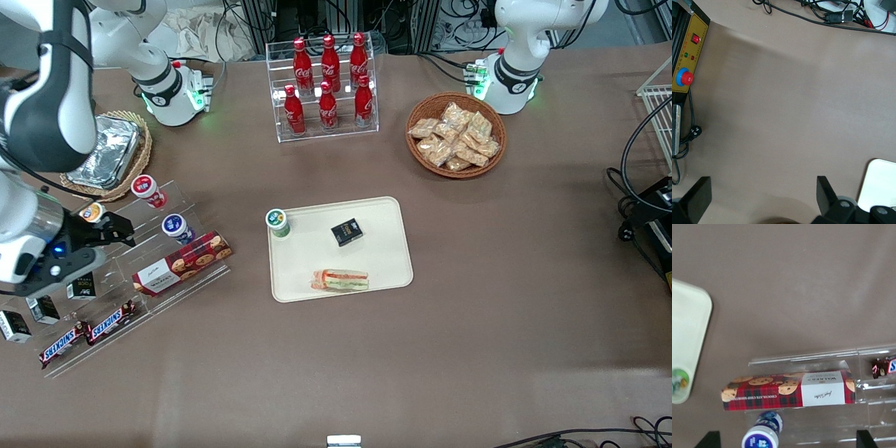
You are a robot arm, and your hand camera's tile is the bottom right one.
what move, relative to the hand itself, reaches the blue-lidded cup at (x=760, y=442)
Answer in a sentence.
Your fingertips get to the blue-lidded cup at (x=760, y=442) if you move the hand 2.4 inches to the left, 4.3 inches down and 7.5 inches forward.

